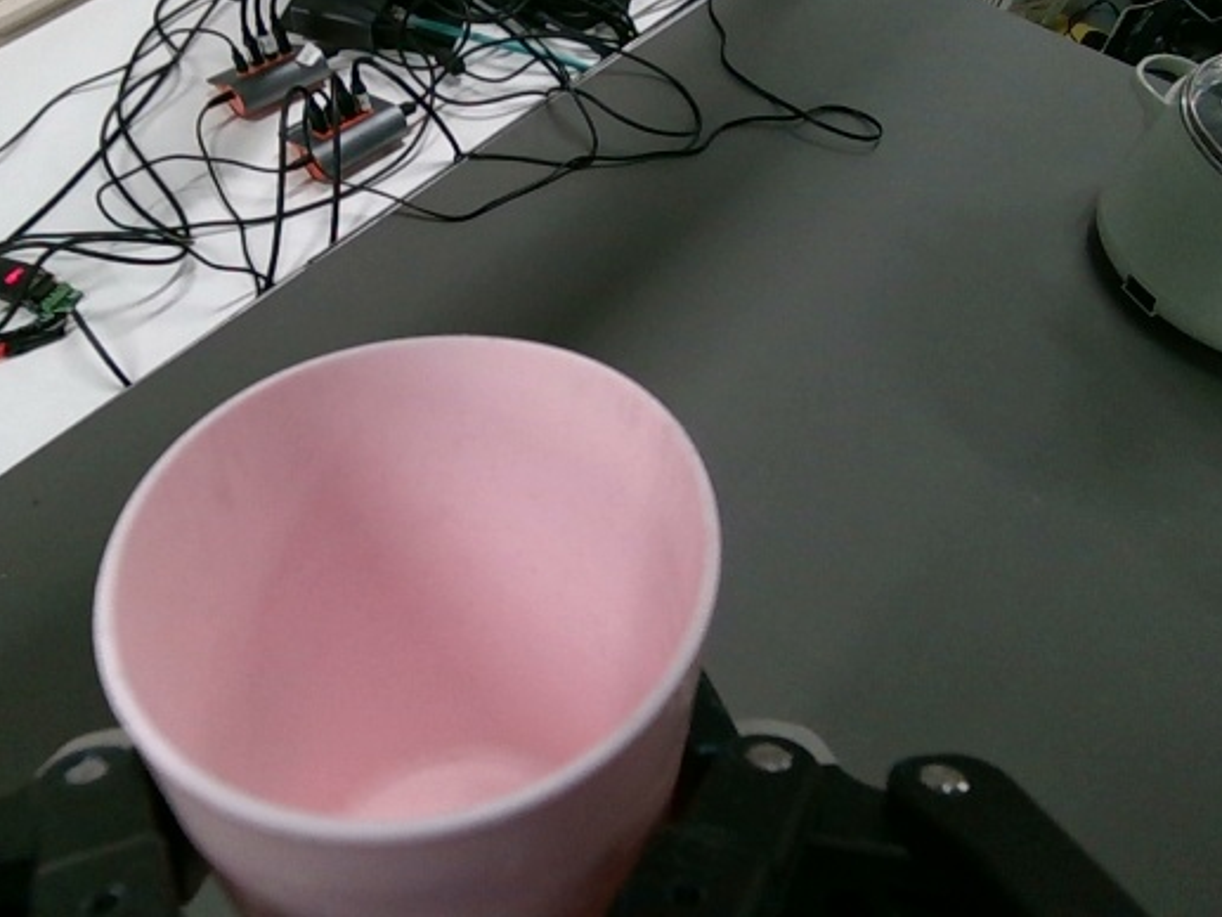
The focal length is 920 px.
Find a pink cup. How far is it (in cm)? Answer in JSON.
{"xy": [407, 592], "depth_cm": 15.8}
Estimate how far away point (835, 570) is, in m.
0.585
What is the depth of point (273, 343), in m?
0.676
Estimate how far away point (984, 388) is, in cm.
68.1
